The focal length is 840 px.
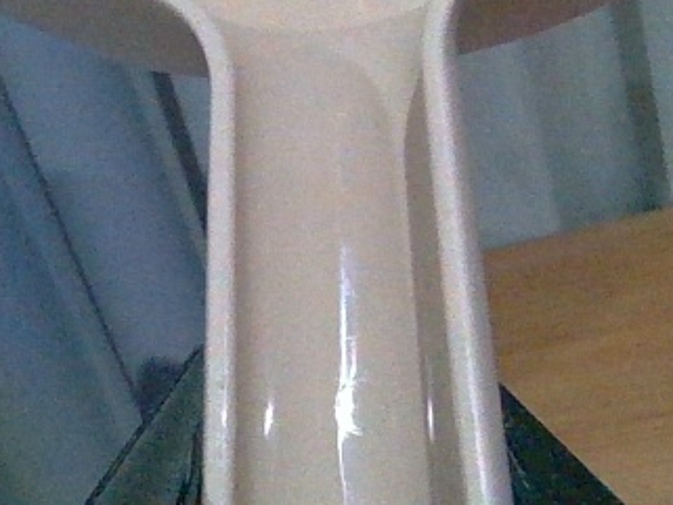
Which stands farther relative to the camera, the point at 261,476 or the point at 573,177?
the point at 573,177

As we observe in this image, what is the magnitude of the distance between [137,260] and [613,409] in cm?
39.4

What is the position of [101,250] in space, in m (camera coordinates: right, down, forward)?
(-0.204, -0.002, 0.711)

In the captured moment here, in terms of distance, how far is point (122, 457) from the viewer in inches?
3.08

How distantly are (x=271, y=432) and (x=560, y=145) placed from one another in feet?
2.176

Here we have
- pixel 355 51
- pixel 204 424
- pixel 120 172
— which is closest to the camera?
pixel 204 424

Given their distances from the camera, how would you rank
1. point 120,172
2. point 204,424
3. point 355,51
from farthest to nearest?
1. point 120,172
2. point 355,51
3. point 204,424

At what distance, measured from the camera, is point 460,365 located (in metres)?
0.078

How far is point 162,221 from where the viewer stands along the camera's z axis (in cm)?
70.6

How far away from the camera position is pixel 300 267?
92 millimetres

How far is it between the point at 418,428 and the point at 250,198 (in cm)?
3.0

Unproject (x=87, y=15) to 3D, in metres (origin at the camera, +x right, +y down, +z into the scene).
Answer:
(-0.033, -0.031, 0.107)

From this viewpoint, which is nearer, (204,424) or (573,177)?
(204,424)

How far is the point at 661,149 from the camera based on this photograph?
710mm

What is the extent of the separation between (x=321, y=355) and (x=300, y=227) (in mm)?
15

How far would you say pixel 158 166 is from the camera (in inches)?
27.24

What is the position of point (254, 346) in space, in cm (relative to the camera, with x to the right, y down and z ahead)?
(-0.9, 1.0, 8.7)

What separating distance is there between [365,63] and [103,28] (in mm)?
37

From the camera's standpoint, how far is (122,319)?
0.744 metres

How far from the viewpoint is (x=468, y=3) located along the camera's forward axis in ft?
0.322

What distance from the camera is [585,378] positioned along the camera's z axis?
1.881 feet

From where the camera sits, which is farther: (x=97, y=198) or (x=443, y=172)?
(x=97, y=198)
